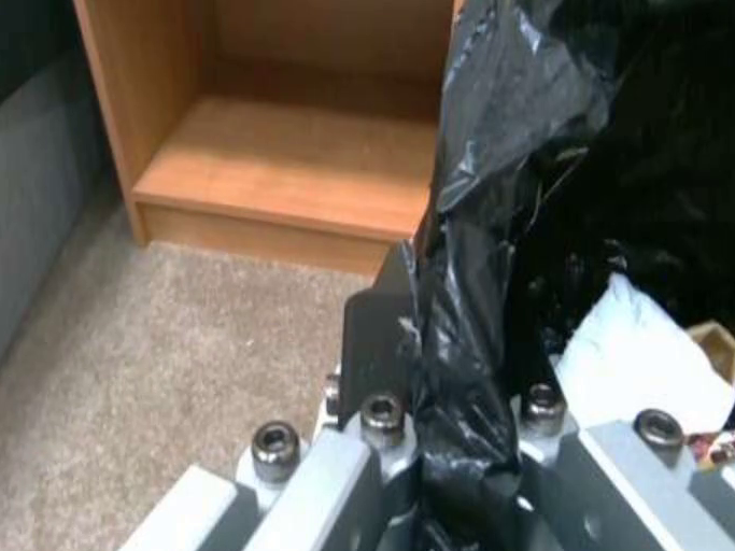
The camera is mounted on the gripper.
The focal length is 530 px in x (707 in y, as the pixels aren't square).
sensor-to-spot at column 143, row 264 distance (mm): 637
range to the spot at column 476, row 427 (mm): 96
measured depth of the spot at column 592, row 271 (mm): 228
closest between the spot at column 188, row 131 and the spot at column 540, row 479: spot at column 540, row 479
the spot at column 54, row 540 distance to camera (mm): 429
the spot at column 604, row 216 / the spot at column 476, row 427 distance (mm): 150
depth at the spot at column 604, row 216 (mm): 218
